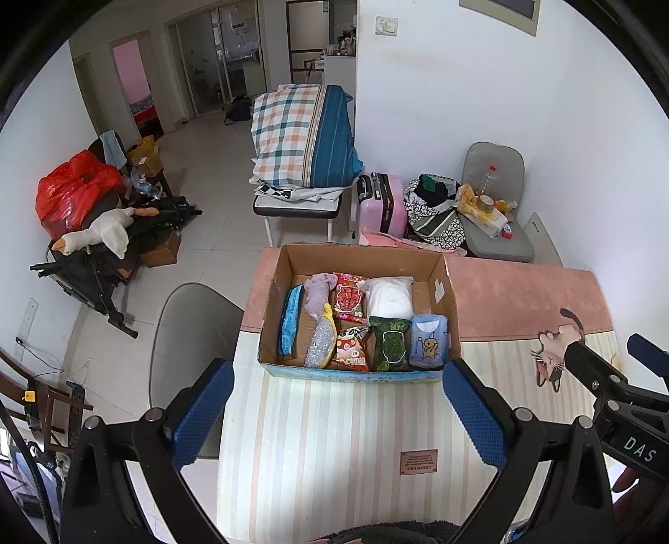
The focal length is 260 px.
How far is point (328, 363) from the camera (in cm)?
48.5
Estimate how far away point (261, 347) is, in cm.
40.6
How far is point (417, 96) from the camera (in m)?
0.885
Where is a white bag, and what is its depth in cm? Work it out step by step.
Position in the image: (389, 298)
Edges: (365, 299), (412, 299)
Size in pixels = 412 − 365 = 47 px
True size ≈ 9.6 cm
Depth = focal length × true size / size in pixels = 260 × 9.6 / 47 = 53.1 cm
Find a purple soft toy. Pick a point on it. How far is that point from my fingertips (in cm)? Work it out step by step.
Where the fingertips would meet: pixel (335, 352), depth ≈ 13.1 cm
Purple soft toy: pixel (317, 291), depth ≈ 53.0 cm
Forward = object depth − fingertip depth = 53.0 − 13.1 = 39.9 cm
Right of the fingertips ≈ -4.0 cm
Down from the fingertips ≈ -2.2 cm
Straight-line distance = √(forward² + right² + down²) = √(39.9² + (-4.0)² + (-2.2)²) = 40.2 cm
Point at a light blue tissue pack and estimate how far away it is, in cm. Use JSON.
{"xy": [427, 343], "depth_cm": 45.6}
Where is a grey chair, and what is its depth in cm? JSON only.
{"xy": [188, 331], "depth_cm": 46.1}
